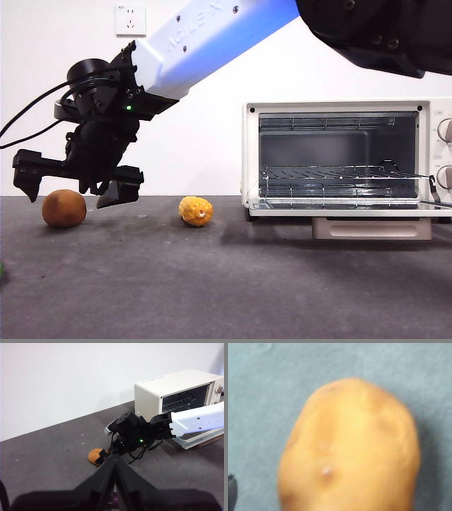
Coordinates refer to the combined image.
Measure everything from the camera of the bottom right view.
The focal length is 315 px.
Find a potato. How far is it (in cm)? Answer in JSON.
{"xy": [349, 476], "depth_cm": 12.2}
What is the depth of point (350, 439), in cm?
13.0
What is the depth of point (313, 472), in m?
0.125
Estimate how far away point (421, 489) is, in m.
0.169
